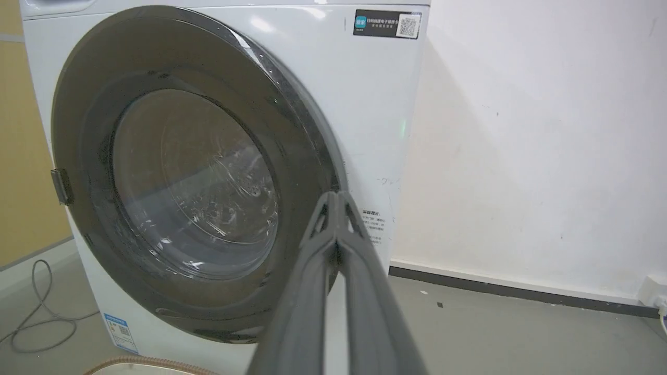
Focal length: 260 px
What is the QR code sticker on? The QR code sticker is on the upper front of the white washing machine.
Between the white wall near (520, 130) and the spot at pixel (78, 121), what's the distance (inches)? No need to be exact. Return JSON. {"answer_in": 38}
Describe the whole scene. A white front-loading machine with a large, dark-rimmed round door stands in a room beside a white wall. A dark cable lies on the floor at the left, and the gripper's grey fingers reach in from the bottom of the picture.
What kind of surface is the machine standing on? A plain grey floor
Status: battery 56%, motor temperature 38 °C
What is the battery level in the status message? 56%
